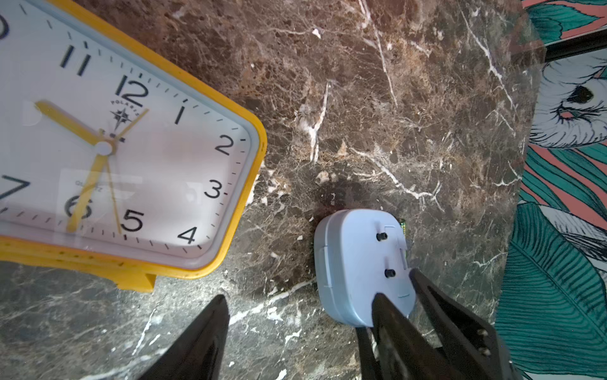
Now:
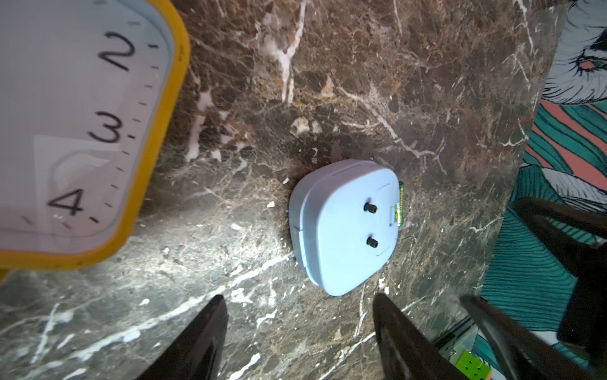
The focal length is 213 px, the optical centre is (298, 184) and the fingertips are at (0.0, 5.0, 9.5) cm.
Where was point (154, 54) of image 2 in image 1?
[243, 144]
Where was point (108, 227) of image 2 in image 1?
[207, 251]
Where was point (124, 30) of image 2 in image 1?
[229, 133]
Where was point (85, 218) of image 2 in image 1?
[195, 246]
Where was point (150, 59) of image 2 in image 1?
[240, 147]
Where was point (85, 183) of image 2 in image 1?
[198, 223]
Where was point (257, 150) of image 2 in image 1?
[292, 196]
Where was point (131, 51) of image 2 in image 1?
[231, 143]
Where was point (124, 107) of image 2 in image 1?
[224, 176]
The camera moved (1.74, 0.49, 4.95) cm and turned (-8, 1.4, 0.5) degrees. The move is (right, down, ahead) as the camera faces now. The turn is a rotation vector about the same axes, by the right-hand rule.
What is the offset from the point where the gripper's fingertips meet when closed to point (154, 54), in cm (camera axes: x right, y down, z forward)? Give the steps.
Match in image 1: (243, 144)
Lens distortion: small
With the camera's turn undone = (243, 144) rotated by (8, -1.4, -0.5) degrees = (235, 112)
Parallax in x = 235 - 154 = 81 px
Pixels from centre = 235 - 298 = -63 px
Depth = (focal length * move right - pixels from centre * move ahead) / parallax = (213 * 1.74 - (-63) * 4.95) / 81 = (370.62 - (-311.85)) / 81 = 682.47 / 81 = 8.4 cm
Right of the camera ~ -5.7 cm
Down from the camera ~ -4.8 cm
From the fingertips = (right, down, depth) - fingertips = (-5.7, -4.8, 8.4) - (0.0, 5.0, 9.5) = (-5.7, -9.8, -1.1) cm
Between the fingers? no
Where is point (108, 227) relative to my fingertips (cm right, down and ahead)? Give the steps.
Match in image 1: (207, 251)
Lens distortion: small
With the camera's turn undone = (207, 251) rotated by (8, -1.4, -0.5) degrees = (204, 221)
Parallax in x = 204 - 108 = 96 px
Pixels from centre = 204 - 298 = -94 px
Depth = (focal length * move right - pixels from centre * move ahead) / parallax = (213 * 1.74 - (-94) * 4.95) / 96 = (370.62 - (-465.3)) / 96 = 835.92 / 96 = 8.7 cm
Right of the camera ~ -7.8 cm
Down from the camera ~ 1.6 cm
From the fingertips = (right, down, depth) - fingertips = (-7.8, 1.6, 8.7) - (0.0, 5.0, 9.5) = (-7.8, -3.4, -0.8) cm
Between the fingers? no
